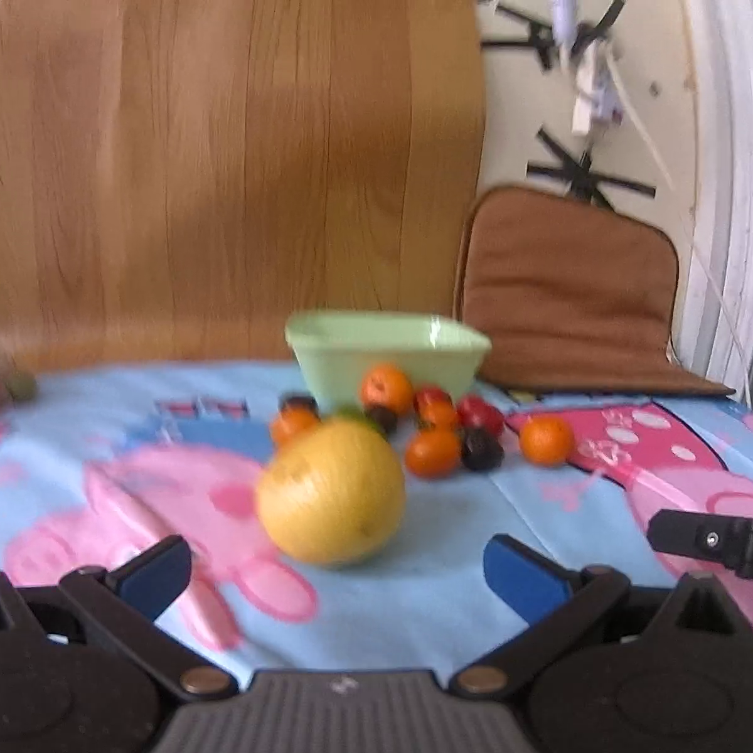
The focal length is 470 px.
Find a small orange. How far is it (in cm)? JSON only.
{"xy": [546, 437], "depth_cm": 27.9}
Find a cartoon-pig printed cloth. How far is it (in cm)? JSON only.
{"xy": [120, 460], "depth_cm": 28.3}
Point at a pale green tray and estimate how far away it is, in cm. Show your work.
Position in the image: (337, 346)
Opposite edges: (298, 362), (490, 346)
Span in the image = √((490 - 298)² + (362 - 346)²) = 193 px
True span ≈ 15.7 cm
Depth = focal length × true span / span in the image = 470 × 15.7 / 193 = 38.2 cm
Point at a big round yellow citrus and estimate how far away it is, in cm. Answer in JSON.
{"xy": [330, 497], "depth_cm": 17.9}
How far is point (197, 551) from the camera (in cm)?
21.0
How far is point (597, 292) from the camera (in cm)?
54.0
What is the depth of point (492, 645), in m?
0.164
